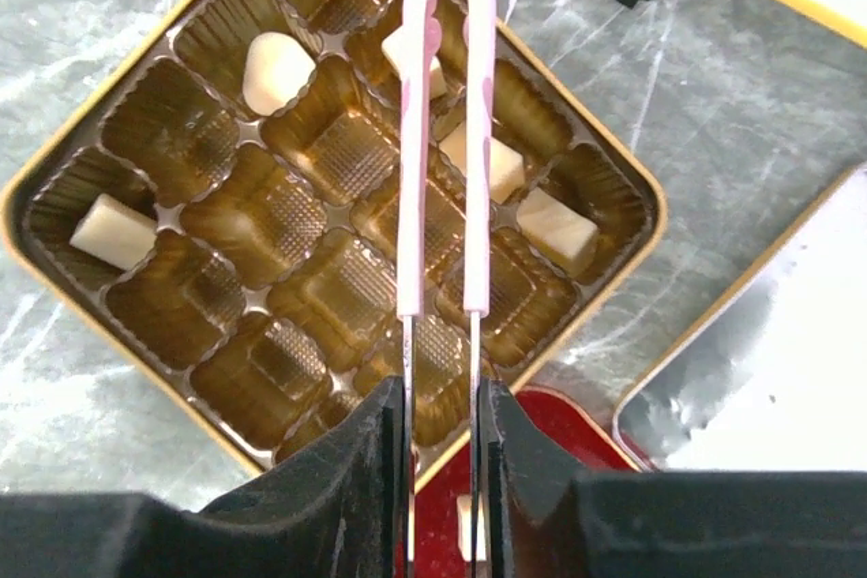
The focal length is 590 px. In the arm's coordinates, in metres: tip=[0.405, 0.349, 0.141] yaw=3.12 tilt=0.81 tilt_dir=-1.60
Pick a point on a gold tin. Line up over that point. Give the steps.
Gold tin: pixel (247, 314)
Where the gripper would land: (455, 345)
Offset right in the image ≈ -0.074 m
Offset up in the image ≈ 0.015 m
Image right, in the arm's axes = (cos(yaw), sin(yaw)) = (cos(3.12), sin(3.12)) = (-1.000, 0.022)
Image up, in the arm's axes = (-sin(yaw), cos(yaw)) = (-0.022, -1.000)
Move = offset right × image right + offset up × image up = -0.074 × (-1.000, 0.022) + 0.015 × (-0.022, -1.000) = (0.074, -0.017) m
Goal = tip + move = (0.405, 0.349) + (0.074, -0.017) = (0.479, 0.332) m
Length of the move = √(0.074² + (-0.017)²) = 0.076 m
Lined up before the move (within 0.02 m)? 0.076 ≥ 0.02, so no
